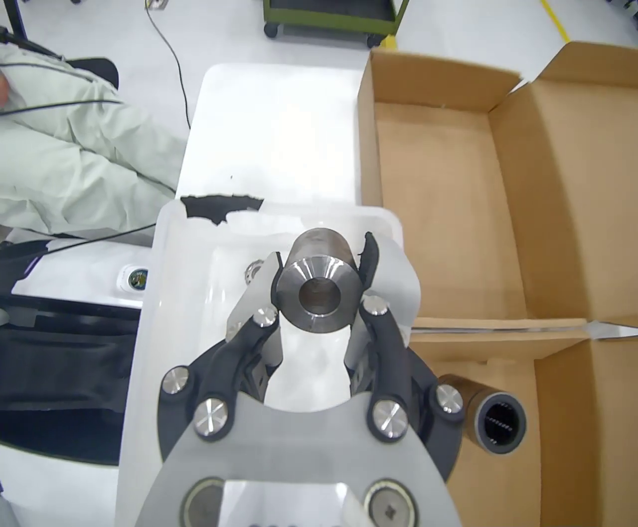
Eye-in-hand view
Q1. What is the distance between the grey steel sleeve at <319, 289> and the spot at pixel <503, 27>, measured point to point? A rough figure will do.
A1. Just about 216 cm.

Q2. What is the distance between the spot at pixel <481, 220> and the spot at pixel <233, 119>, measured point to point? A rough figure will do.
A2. Just about 35 cm.

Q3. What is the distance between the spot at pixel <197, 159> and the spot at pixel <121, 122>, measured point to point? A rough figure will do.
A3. Just about 30 cm.

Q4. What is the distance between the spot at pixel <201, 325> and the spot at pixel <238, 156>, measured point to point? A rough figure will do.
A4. Just about 21 cm.

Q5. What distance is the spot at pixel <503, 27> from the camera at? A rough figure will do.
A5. Approximately 127 cm.

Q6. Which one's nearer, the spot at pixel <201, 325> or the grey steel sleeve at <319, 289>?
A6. The grey steel sleeve at <319, 289> is the nearer one.

